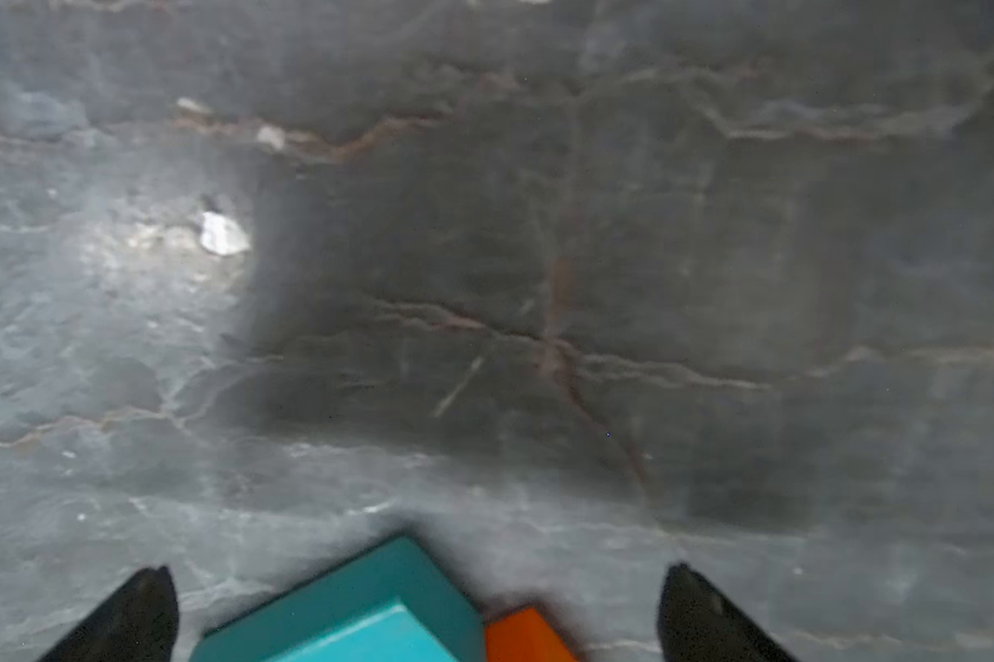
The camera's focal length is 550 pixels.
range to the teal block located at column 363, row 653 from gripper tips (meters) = 0.025
